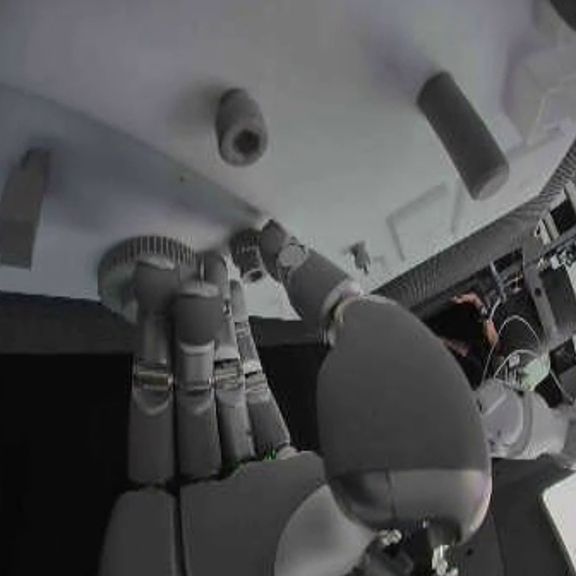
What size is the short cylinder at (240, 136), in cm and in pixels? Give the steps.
True span ~ 1.8 cm
Edge pixels: (240, 90), (240, 167)
Span in pixels = 167 - 90 = 77 px
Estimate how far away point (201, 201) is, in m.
0.095
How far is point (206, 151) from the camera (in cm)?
6.4
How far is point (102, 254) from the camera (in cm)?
9.2
